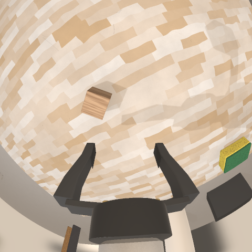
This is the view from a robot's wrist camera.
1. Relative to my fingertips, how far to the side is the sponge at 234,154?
My estimate is 24.6 centimeters to the right.
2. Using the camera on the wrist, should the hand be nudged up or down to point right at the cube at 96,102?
Shift up.
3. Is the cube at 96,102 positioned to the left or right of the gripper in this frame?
The cube at 96,102? left.
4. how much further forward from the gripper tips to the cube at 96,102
Something like 2.8 centimeters.
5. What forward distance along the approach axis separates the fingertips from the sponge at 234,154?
That'd be 1.3 centimeters.
